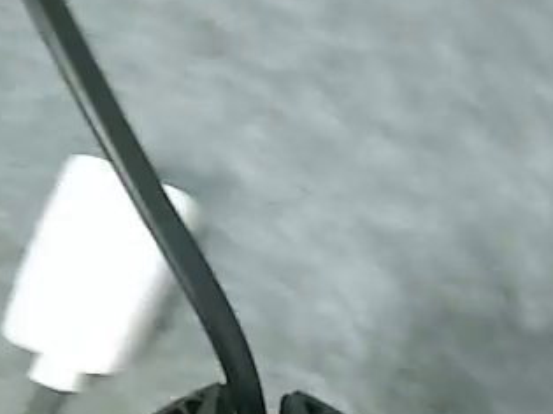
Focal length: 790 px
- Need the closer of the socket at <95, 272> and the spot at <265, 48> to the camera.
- That would be the socket at <95, 272>.
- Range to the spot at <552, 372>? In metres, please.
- Depth: 0.199 m.
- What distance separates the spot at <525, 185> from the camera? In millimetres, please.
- About 214 mm.
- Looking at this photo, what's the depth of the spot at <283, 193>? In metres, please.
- 0.216 m.
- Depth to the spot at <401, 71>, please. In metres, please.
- Maybe 0.225 m.
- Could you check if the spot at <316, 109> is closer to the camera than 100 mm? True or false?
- False.
